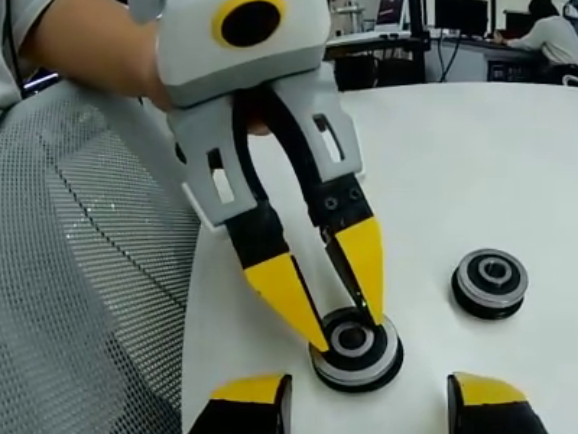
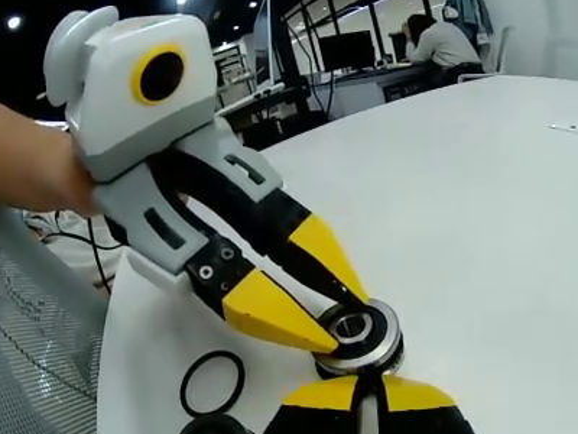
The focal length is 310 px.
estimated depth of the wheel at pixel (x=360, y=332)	123mm
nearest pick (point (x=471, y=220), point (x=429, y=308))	point (x=429, y=308)
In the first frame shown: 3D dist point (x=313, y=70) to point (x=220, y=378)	164mm
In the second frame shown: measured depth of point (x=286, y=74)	703mm
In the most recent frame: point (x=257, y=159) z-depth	155mm
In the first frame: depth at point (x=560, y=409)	76mm
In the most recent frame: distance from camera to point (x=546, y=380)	75mm
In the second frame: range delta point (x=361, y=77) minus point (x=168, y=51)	1832mm
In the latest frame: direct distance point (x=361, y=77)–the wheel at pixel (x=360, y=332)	2116mm
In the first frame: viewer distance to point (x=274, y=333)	161mm
